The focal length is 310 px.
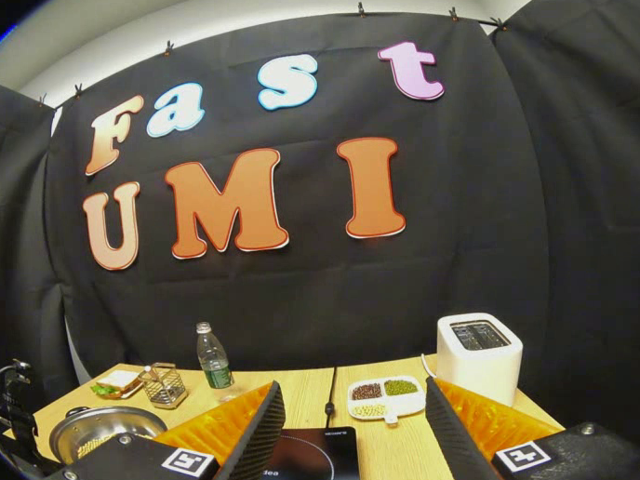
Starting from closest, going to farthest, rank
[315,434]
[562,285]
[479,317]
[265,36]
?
[315,434] → [479,317] → [562,285] → [265,36]

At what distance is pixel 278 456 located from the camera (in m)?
0.331

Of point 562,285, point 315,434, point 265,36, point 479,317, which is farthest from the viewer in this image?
point 265,36

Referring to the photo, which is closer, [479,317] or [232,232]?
[479,317]

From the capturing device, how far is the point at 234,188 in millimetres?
818

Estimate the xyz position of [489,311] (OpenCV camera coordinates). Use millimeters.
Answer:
(491, 232, 752)

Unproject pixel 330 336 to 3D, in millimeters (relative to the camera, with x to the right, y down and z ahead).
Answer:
(27, 305, 804)

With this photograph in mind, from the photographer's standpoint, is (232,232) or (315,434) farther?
(232,232)

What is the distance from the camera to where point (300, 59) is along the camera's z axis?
803 millimetres

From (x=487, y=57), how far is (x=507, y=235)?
72.2 centimetres

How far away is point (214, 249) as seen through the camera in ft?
2.727

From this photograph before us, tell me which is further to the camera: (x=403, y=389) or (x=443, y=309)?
(x=443, y=309)

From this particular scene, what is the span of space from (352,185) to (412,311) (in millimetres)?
423

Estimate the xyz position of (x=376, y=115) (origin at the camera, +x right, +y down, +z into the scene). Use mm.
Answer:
(151, -404, 780)

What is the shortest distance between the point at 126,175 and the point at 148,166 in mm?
103

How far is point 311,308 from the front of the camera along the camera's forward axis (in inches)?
31.83

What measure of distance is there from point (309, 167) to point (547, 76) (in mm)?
851

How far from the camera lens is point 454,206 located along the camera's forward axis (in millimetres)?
761

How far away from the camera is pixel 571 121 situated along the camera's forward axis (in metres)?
0.570

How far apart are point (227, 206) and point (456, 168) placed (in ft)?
2.140

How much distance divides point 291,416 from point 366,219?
22.67 inches

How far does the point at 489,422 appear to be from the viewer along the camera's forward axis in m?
0.081

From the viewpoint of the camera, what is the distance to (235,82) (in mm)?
822
